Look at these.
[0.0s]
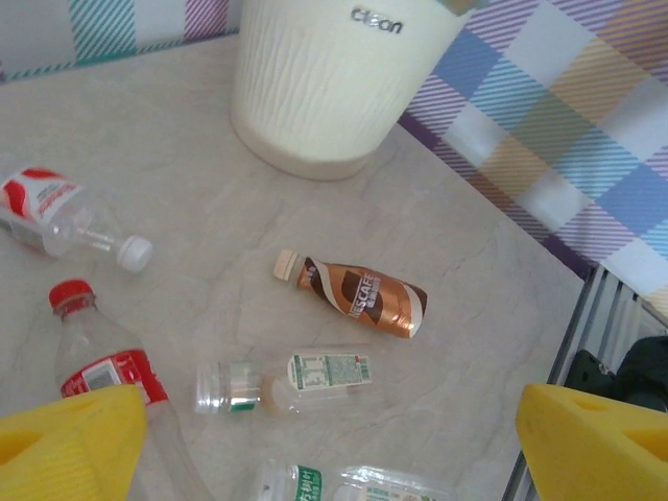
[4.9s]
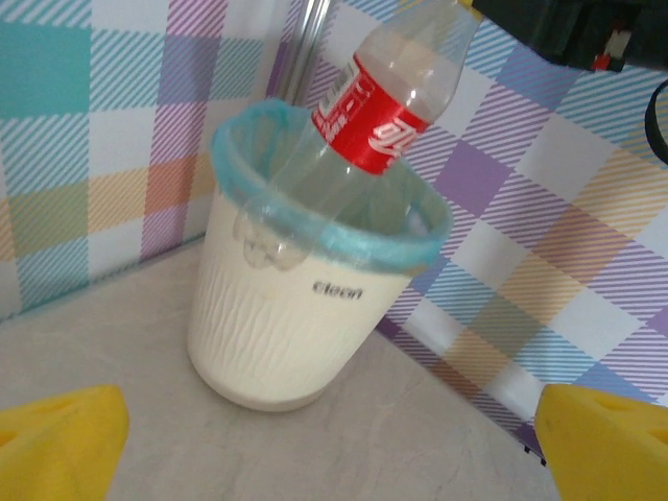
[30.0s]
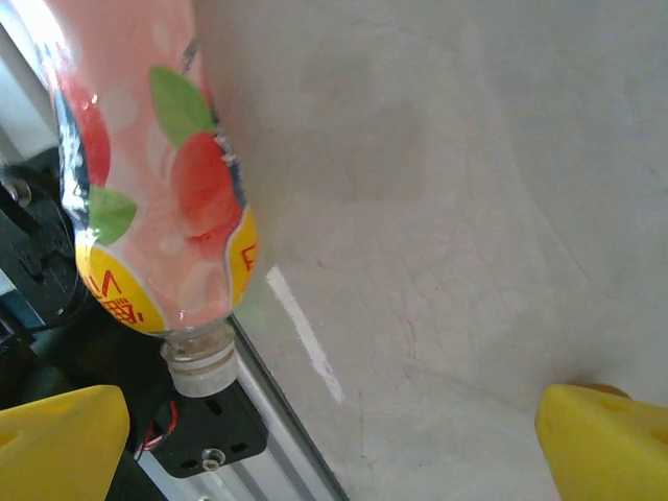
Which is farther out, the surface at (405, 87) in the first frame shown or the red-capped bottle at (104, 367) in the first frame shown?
As for the surface at (405, 87) in the first frame shown and the red-capped bottle at (104, 367) in the first frame shown, the farther away is the surface at (405, 87) in the first frame shown.
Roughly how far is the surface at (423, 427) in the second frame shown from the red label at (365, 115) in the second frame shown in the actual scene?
The real-world distance between the surface at (423, 427) in the second frame shown and the red label at (365, 115) in the second frame shown is approximately 51.4 cm.
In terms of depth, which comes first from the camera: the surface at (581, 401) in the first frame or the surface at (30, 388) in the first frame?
Of the surface at (581, 401) in the first frame and the surface at (30, 388) in the first frame, nearest the camera position is the surface at (581, 401) in the first frame.
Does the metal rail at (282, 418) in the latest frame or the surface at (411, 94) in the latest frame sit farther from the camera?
Ranking the metal rail at (282, 418) in the latest frame and the surface at (411, 94) in the latest frame by depth, the farther comes out as the metal rail at (282, 418) in the latest frame.
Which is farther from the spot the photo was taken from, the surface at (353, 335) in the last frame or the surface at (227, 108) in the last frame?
Comparing how far the surface at (353, 335) in the last frame and the surface at (227, 108) in the last frame are from the camera, the farther is the surface at (353, 335) in the last frame.
